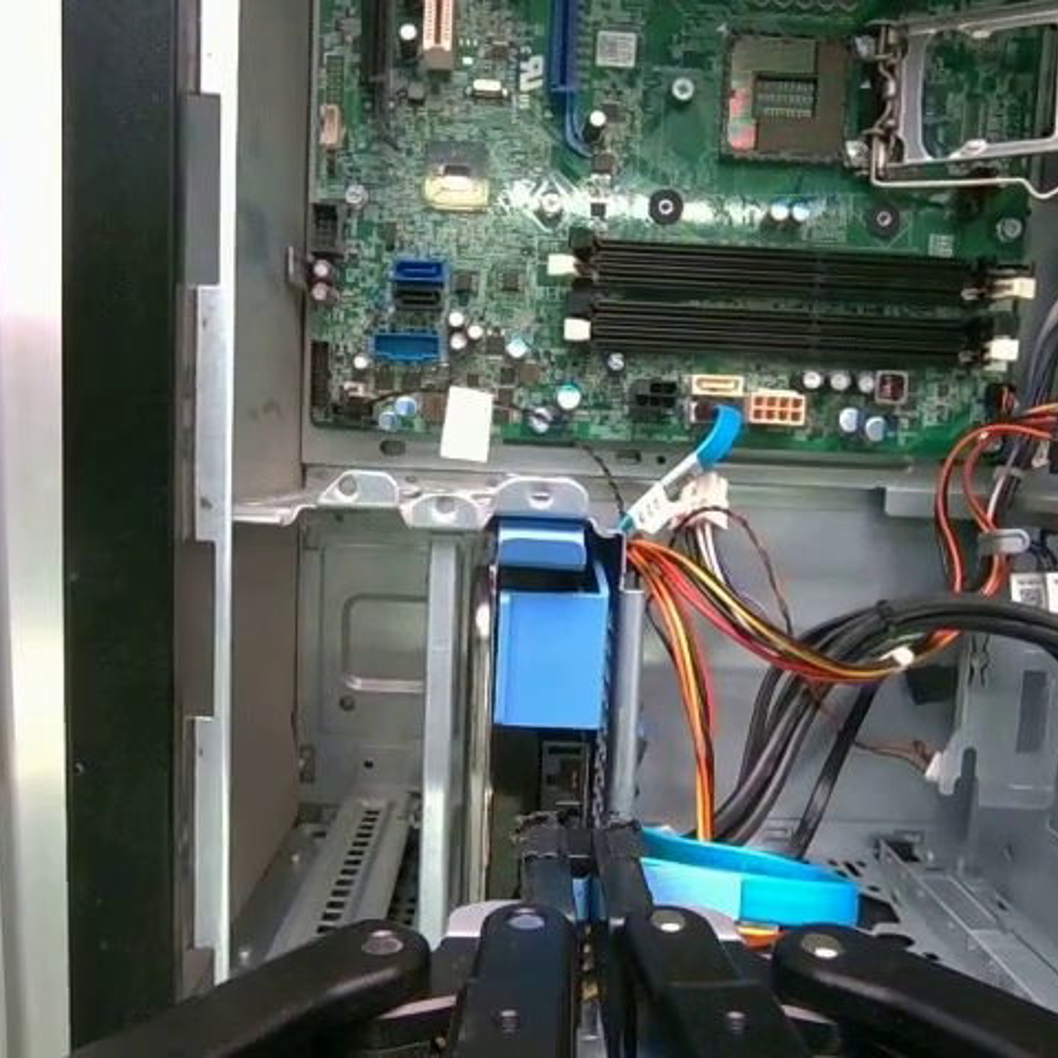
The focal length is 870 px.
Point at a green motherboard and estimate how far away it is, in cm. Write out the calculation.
Pixel: (600, 214)
Opposite edges: (315, 211), (1024, 232)
Size in pixels = √((1024 − 315)² + (232 − 211)²) = 709 px
Actual size ≈ 25.0 cm
Distance = focal length × actual size ÷ size in pixels = 870 × 25.0 ÷ 709 = 30.7 cm
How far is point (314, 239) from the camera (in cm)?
30.1
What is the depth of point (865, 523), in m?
0.329
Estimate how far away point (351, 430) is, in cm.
31.7
